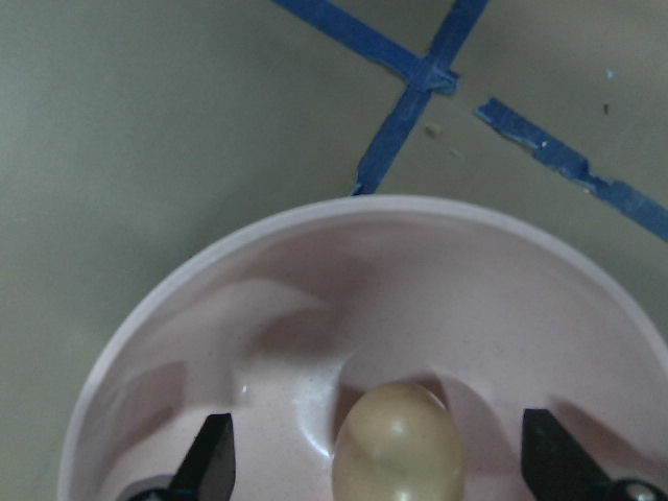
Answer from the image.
According to the wrist camera, the pink bowl at pixel x=314, y=271 sits relative to the claw's center line at 0.052 metres up.
To grasp the pink bowl at pixel x=314, y=271, the jaws have to slide left.
The gap from the gripper tips to the light-brown egg at pixel x=397, y=444 is around 0.015 metres.
